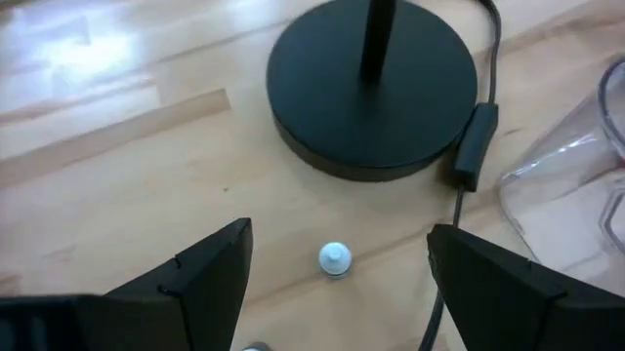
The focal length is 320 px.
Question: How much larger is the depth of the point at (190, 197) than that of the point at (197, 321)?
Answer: 0.166 metres.

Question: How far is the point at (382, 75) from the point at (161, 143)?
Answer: 0.177 metres.

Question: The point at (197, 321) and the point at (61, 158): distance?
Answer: 0.254 metres.

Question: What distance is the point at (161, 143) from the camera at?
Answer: 0.246 metres.

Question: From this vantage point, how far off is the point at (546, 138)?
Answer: 0.238 metres.

